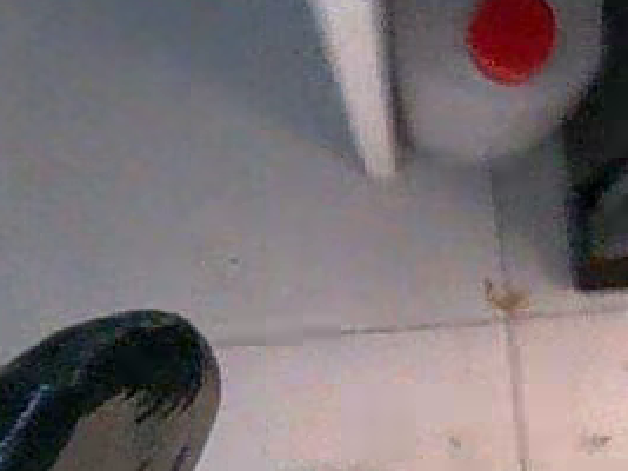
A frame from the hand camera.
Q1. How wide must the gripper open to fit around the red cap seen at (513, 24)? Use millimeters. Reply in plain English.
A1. The width of the red cap seen at (513, 24) is 45 mm.

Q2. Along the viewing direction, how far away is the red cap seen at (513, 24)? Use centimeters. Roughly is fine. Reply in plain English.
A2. In camera coordinates, the red cap seen at (513, 24) has a depth of 45 cm.

